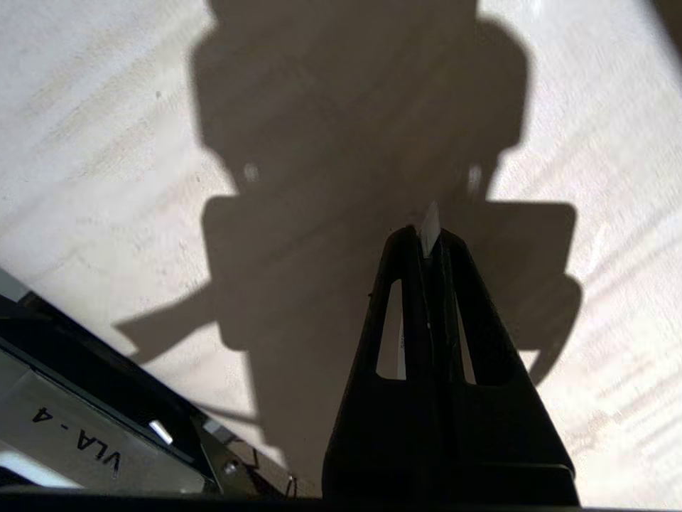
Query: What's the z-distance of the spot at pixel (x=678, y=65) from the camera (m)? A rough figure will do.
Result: 0.12 m
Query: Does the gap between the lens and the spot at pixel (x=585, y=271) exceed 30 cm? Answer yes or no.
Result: No
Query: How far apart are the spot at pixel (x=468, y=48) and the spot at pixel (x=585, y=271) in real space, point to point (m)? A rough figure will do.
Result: 0.08 m
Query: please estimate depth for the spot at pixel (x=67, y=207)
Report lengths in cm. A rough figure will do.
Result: 14 cm
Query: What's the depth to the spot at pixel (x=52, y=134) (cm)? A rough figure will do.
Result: 14 cm
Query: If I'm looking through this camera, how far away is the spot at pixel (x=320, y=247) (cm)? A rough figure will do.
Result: 15 cm
